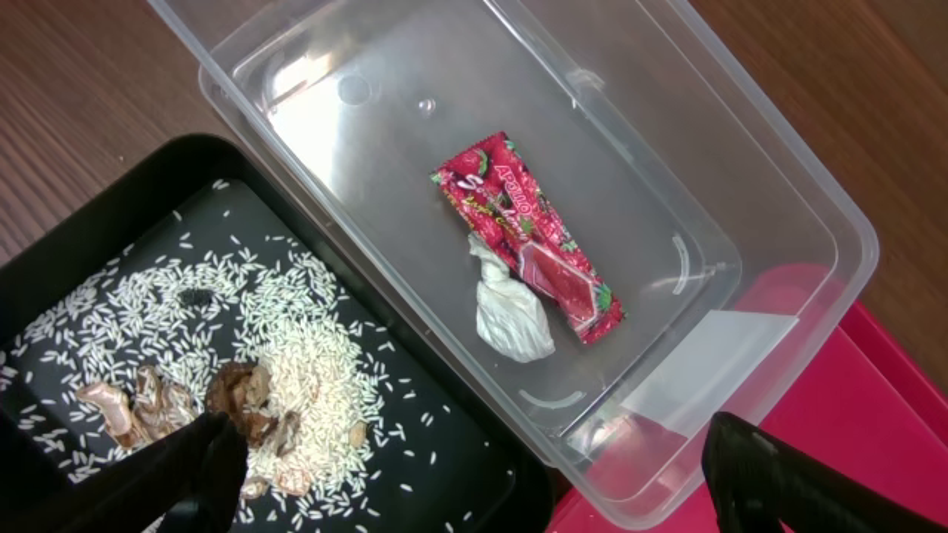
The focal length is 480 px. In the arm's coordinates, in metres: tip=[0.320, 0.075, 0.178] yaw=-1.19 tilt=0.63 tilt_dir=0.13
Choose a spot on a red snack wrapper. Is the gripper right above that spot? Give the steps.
Red snack wrapper: at (485, 179)
Where the gripper would land: (415, 373)
Gap right in the image ≈ 0.036 m
Gap up in the image ≈ 0.112 m
Image right, in the arm's axes = (cos(yaw), sin(yaw)) = (cos(-1.19), sin(-1.19)) = (0.372, -0.928)
Image up, in the arm's axes = (-sin(yaw), cos(yaw)) = (0.928, 0.372)
Move = gap right × image right + gap up × image up = 0.036 × (0.372, -0.928) + 0.112 × (0.928, 0.372) = (0.117, 0.008) m
Target = tip + move = (0.320, 0.075) + (0.117, 0.008) = (0.437, 0.083) m
Length of the move = √(0.117² + 0.008²) = 0.117 m
Lined up (within 0.02 m)? 0.117 ≥ 0.02, so no
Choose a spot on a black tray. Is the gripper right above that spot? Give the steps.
Black tray: at (485, 480)
Where the gripper would land: (415, 373)
Gap right in the image ≈ 0.041 m
Gap up in the image ≈ -0.062 m
Image right, in the arm's axes = (cos(yaw), sin(yaw)) = (cos(-1.19), sin(-1.19)) = (0.372, -0.928)
Image up, in the arm's axes = (-sin(yaw), cos(yaw)) = (0.928, 0.372)
Move = gap right × image right + gap up × image up = 0.041 × (0.372, -0.928) + (-0.062) × (0.928, 0.372) = (-0.042, -0.061) m
Target = tip + move = (0.320, 0.075) + (-0.042, -0.061) = (0.278, 0.014) m
Length of the move = √((-0.042)² + (-0.061)²) = 0.074 m
Lined up (within 0.02 m)? 0.074 ≥ 0.02, so no
